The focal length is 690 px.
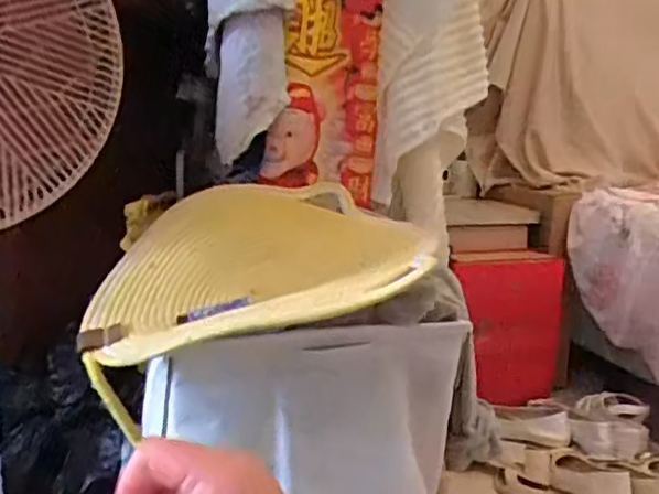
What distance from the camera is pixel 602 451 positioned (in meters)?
1.34

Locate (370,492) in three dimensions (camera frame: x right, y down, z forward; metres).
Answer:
(0.048, 0.282, 0.791)

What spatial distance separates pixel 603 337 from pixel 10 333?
1.17 m

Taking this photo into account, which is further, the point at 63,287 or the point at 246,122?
the point at 63,287

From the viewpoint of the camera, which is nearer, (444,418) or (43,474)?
(444,418)

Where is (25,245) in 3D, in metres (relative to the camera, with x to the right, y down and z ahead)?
(-0.447, -0.002, 1.014)

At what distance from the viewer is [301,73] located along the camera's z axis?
954mm

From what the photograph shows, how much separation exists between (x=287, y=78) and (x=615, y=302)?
2.845 feet

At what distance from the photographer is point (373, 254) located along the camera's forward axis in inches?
33.45

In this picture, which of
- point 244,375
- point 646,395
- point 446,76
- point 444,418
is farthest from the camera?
point 646,395

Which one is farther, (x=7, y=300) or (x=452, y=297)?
(x=7, y=300)

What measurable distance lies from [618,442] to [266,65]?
99.6cm

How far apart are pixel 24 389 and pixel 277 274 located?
17.76 inches

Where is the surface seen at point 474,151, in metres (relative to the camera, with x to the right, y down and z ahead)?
(0.357, -0.235, 1.697)

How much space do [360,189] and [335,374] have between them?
34.7cm

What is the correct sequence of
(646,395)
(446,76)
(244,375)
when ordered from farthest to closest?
(646,395) > (446,76) > (244,375)

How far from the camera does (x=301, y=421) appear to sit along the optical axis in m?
0.76

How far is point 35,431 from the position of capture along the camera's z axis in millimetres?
1021

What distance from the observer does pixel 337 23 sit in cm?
95.4

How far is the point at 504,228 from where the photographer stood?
1582 mm

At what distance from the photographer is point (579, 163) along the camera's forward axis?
159.2 centimetres

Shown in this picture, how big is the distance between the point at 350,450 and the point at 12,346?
54.3 centimetres

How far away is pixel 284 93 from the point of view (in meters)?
0.92
